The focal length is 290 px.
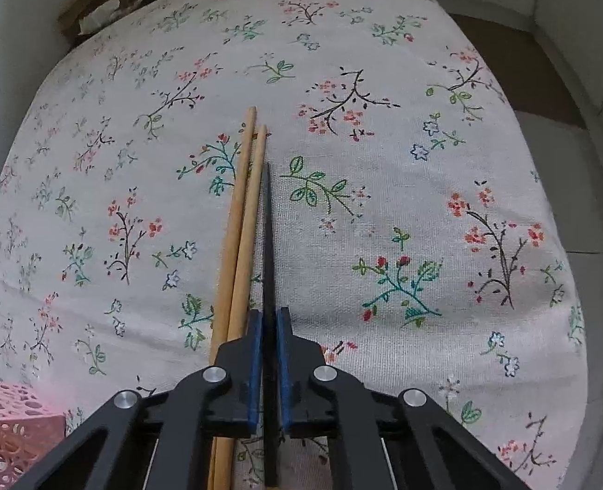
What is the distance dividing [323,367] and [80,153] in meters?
0.25

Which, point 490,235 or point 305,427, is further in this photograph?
point 490,235

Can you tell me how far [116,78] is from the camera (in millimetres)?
202

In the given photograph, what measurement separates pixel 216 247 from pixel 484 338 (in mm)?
133

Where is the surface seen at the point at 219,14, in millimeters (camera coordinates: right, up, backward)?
(-68, 216, -194)

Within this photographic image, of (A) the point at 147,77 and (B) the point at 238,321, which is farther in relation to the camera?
(A) the point at 147,77

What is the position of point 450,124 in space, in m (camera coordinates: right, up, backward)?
(0.082, 0.064, -0.129)

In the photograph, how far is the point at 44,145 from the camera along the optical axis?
207 mm

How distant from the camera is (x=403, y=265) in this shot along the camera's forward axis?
0.12 m

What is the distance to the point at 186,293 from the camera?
0.13 metres

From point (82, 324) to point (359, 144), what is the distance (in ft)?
0.65

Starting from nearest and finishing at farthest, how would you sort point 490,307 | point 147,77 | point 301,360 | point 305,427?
point 305,427 → point 301,360 → point 490,307 → point 147,77

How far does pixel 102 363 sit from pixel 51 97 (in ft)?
1.23

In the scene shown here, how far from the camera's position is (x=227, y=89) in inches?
6.41

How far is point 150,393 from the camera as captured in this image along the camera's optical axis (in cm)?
12.1

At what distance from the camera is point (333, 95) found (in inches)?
5.78

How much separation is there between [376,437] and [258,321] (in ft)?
0.22

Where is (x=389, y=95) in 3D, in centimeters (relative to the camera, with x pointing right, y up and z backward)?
(5.2, 8.3, -14.0)

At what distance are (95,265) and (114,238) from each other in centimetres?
2.4

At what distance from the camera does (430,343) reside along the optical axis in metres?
0.11

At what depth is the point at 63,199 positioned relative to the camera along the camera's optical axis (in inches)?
6.83

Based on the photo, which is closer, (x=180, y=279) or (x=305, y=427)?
(x=305, y=427)

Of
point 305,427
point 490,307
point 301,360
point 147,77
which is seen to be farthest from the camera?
point 147,77
